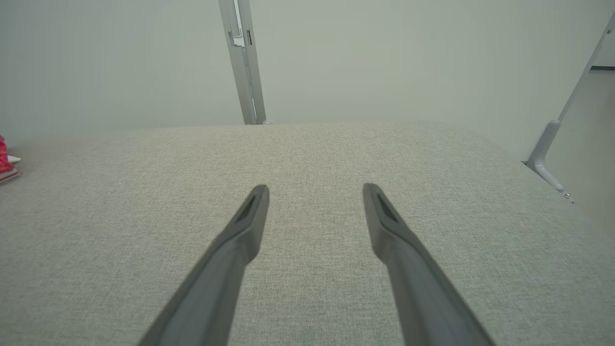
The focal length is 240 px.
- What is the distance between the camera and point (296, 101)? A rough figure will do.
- 747 mm
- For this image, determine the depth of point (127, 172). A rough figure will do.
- 317 mm
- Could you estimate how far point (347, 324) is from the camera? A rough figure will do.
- 167 mm
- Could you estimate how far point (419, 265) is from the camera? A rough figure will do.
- 67 mm
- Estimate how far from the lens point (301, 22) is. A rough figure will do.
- 622 mm
